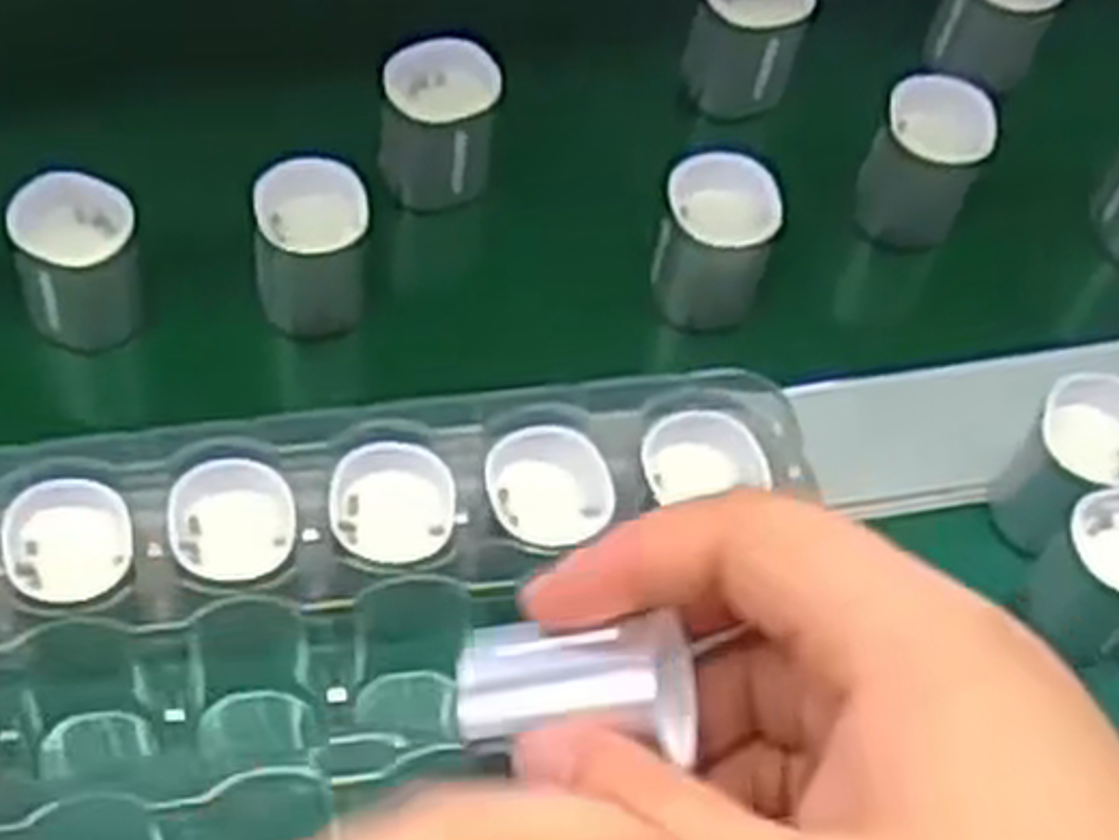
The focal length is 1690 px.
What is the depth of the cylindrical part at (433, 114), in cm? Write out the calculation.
Opposite edges: (443, 35), (443, 211)
Real size: about 4.8 cm
Apparent size = 211 - 35 = 176 px
Distance from the camera = focal length * real size / apparent size = 1690 * 4.8 / 176 = 46.1 cm
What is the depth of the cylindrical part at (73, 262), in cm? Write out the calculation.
Opposite edges: (76, 170), (76, 353)
Real size: about 4.7 cm
Apparent size = 353 - 170 = 183 px
Distance from the camera = focal length * real size / apparent size = 1690 * 4.7 / 183 = 43.4 cm
